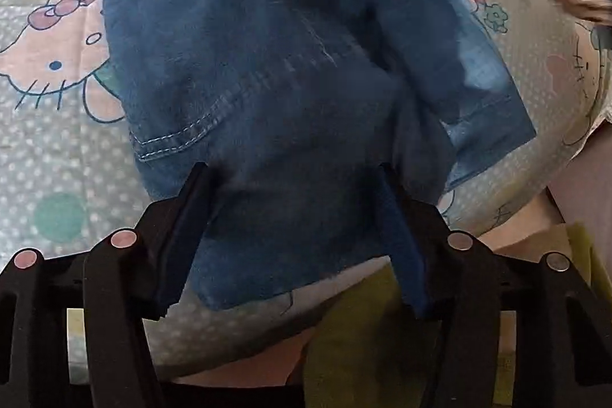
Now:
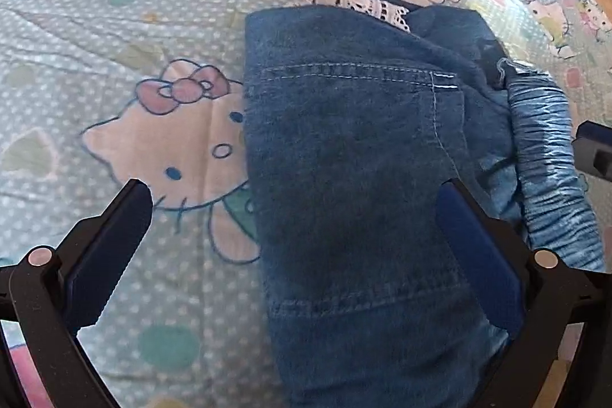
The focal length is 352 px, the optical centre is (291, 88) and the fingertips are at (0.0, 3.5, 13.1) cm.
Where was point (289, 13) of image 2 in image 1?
out of view
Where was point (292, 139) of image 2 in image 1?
[138, 2]
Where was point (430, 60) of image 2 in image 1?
out of view
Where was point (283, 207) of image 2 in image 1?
[132, 57]
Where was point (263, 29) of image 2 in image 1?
out of view
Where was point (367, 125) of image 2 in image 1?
out of view
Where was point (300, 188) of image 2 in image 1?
[146, 38]
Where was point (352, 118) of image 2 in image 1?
out of view
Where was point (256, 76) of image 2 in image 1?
out of view
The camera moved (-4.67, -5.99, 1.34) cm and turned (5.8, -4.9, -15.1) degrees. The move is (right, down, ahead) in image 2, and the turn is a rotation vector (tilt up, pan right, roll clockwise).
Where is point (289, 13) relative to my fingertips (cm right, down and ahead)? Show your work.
In image 1: out of view, so can't triangulate
Estimated depth ≈ 16.7 cm
Right of the camera = (x - centre x) * depth / focal length = (289 - 291) * 16.7 / 352 = -0.1 cm
Down from the camera = (y - centre y) * depth / focal length = (13 - 88) * 16.7 / 352 = -3.6 cm
Offset = (right, down, depth) - fingertips = (-0.1, -3.6, 16.7) - (0.0, 3.5, 13.1) = (-0.1, -7.1, 3.6) cm
Would the fingertips close on that exact spot? no
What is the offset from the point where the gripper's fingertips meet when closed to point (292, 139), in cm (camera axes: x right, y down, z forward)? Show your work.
In image 1: (138, 2)
Lens distortion: too large to triangulate
Estimated depth ≈ 13.4 cm
Right of the camera = (x - centre x) * depth / focal length = (292 - 291) * 13.4 / 352 = 0.0 cm
Down from the camera = (y - centre y) * depth / focal length = (139 - 88) * 13.4 / 352 = 1.9 cm
Offset = (right, down, depth) - fingertips = (0.0, 1.9, 13.4) - (0.0, 3.5, 13.1) = (0.0, -1.6, 0.3) cm
Would the fingertips close on that exact spot? maybe
